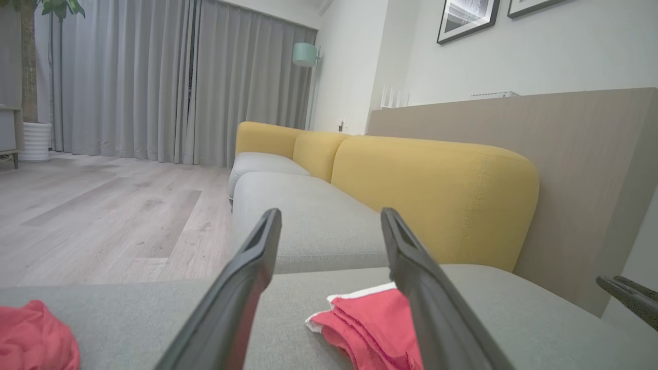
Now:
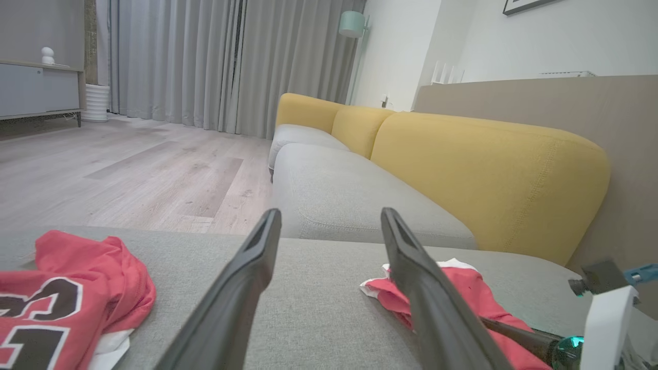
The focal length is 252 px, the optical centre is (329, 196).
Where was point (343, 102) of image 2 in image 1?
[302, 127]
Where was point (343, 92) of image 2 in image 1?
[302, 119]
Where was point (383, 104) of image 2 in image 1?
[340, 128]
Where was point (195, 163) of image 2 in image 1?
[148, 199]
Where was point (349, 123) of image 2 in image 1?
[308, 147]
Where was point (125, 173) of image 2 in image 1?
[68, 217]
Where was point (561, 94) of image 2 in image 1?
[490, 114]
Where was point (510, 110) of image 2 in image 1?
[450, 129]
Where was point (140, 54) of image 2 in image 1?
[86, 88]
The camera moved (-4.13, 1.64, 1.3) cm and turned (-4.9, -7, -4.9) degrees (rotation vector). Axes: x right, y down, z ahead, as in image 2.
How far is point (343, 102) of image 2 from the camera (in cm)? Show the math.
Match in image 1: (302, 127)
Lens distortion: small
With the camera's turn undone = (302, 127) rotated by (4.9, 7, 4.9) degrees = (340, 103)
Parallax in x = 340 - 343 = -3 px, too small to triangulate
Estimated depth ≈ 352.9 cm
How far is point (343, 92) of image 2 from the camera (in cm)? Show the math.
Match in image 1: (302, 119)
Lens distortion: small
With the camera's turn undone = (302, 119) rotated by (4.9, 7, 4.9) degrees = (340, 94)
Parallax in x = 340 - 343 = -3 px, too small to triangulate
Estimated depth ≈ 350.0 cm
